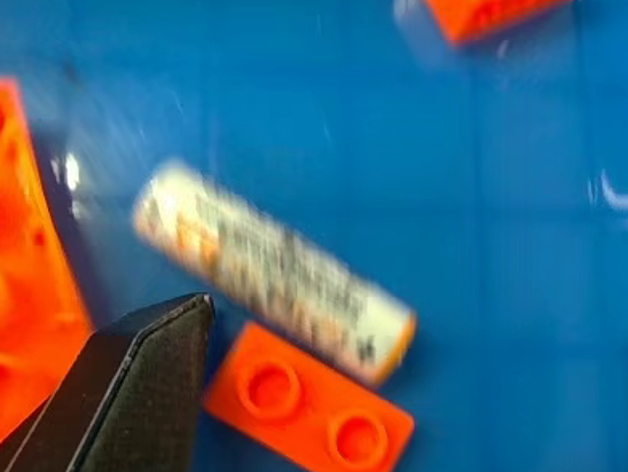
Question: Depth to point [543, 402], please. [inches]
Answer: 4.7 inches

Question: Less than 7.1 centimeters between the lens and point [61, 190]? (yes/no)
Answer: no

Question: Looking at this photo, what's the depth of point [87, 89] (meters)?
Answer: 0.119 meters

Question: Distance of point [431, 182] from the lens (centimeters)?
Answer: 12.7 centimeters

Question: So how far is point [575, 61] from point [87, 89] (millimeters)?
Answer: 102 millimeters

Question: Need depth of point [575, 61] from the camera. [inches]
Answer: 5.5 inches

